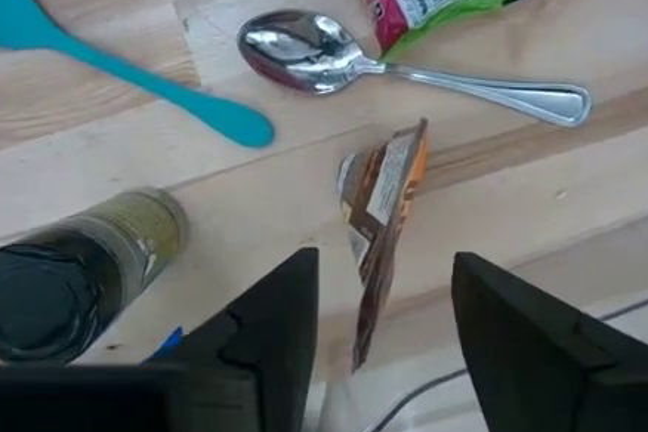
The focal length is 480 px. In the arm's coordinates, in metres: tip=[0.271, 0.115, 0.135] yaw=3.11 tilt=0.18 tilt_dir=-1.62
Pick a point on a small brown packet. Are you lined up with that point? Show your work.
Small brown packet: at (380, 172)
Going straight down, the gripper lands at: (368, 189)
Error right in the image ≈ 0.005 m
Error up in the image ≈ 0.008 m
Image right, in the arm's axes = (cos(yaw), sin(yaw)) = (cos(3.11), sin(3.11)) = (-1.000, 0.032)
Image up, in the arm's axes = (-sin(yaw), cos(yaw)) = (-0.032, -1.000)
Move = error right * image right + error up * image up = 0.005 * (-1.000, 0.032) + 0.008 * (-0.032, -1.000) = (-0.005, -0.008) m
Goal = tip + move = (0.271, 0.115) + (-0.005, -0.008) = (0.266, 0.107) m
Distance to move = sqrt((-0.005)^2 + (-0.008)^2) = 0.009 m
Lined up (within 0.02 m)? 0.009 < 0.02, so yes
